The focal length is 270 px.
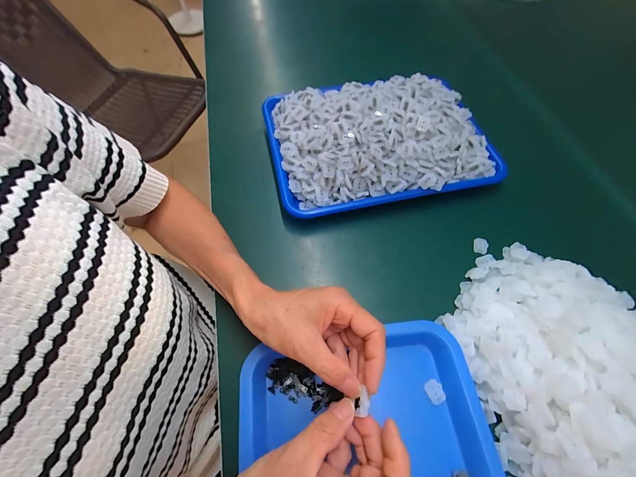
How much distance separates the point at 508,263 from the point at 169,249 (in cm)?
41.6

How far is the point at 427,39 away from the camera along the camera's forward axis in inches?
34.87

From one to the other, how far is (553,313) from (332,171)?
27.7cm

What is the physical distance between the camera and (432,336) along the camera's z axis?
0.939ft

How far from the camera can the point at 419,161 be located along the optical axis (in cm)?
36.9

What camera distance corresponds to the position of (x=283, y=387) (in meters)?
0.281

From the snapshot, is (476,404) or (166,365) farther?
(476,404)

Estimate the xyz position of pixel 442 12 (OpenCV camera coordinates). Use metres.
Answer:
(0.349, -0.633, 0.757)

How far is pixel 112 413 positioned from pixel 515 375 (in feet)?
1.097

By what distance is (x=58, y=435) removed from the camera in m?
0.158

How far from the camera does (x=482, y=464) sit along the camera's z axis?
0.247m

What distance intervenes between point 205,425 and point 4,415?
216 mm

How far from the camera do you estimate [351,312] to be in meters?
0.219

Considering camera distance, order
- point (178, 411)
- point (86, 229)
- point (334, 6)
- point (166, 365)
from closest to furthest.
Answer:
point (86, 229)
point (166, 365)
point (178, 411)
point (334, 6)

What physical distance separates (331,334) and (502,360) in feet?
0.567

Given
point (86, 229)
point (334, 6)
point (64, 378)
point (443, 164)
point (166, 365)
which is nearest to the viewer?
point (64, 378)

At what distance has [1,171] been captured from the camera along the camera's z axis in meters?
0.162

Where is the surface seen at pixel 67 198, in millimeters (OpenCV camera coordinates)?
(-176, -28, 191)

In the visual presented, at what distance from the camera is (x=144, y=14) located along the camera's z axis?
5.722 feet

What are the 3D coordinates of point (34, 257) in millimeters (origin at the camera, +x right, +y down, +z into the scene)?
(-166, 11, 158)

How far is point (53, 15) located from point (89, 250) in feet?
4.045

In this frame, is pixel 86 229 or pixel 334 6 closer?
pixel 86 229

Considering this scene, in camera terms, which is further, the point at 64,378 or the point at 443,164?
the point at 443,164
